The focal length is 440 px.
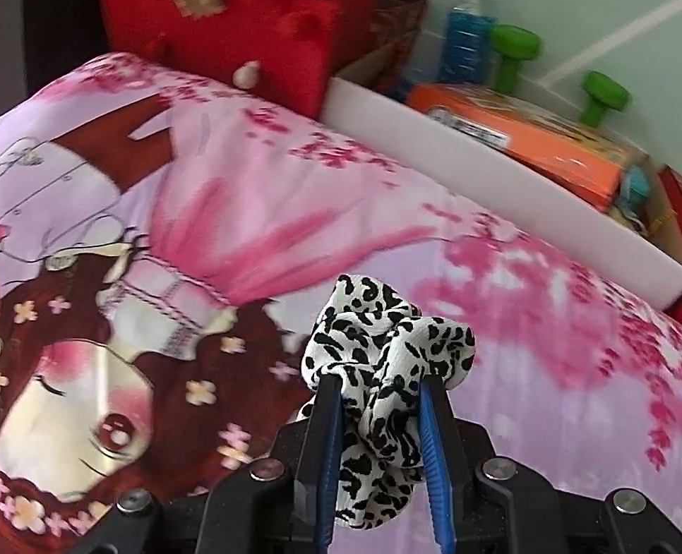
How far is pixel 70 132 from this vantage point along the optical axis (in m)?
0.261

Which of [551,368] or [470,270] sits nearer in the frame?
[551,368]

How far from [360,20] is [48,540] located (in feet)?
1.465

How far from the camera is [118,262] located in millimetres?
223

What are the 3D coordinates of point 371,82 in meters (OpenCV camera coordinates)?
(0.033, -0.232, 0.483)

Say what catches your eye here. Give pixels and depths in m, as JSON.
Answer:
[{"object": "black-and-white leopard-print scrunchie", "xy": [387, 349], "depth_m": 0.121}, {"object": "bedspread", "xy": [252, 228], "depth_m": 0.270}, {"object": "red felt handbag", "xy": [221, 3], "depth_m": 0.328}, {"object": "orange box", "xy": [527, 137], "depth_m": 0.366}, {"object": "blue bottle", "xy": [464, 34], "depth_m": 0.508}]

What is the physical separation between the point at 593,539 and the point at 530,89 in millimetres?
655

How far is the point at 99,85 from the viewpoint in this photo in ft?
1.006

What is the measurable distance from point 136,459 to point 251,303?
0.105 metres

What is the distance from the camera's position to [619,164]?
32.1cm

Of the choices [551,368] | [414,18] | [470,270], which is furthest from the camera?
[414,18]

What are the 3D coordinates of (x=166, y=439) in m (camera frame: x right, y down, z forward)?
(-0.079, 0.072, 0.175)

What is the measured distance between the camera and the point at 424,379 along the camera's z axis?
0.365ft

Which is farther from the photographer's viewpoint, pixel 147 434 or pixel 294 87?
pixel 294 87

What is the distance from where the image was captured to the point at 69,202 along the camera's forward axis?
230 mm

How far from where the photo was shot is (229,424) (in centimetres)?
18.8

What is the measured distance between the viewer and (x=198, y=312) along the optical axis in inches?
8.70

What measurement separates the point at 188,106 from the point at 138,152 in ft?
0.260
